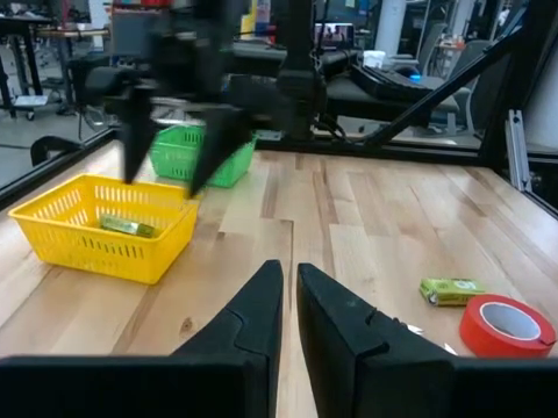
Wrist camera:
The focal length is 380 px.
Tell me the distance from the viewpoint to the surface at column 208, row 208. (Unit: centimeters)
50 centimeters
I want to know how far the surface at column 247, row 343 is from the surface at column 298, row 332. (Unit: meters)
0.27 meters
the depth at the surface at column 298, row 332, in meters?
0.32 meters
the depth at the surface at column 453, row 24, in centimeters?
317 centimeters
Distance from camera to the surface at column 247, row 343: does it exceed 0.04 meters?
yes
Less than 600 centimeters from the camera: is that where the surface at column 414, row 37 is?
yes
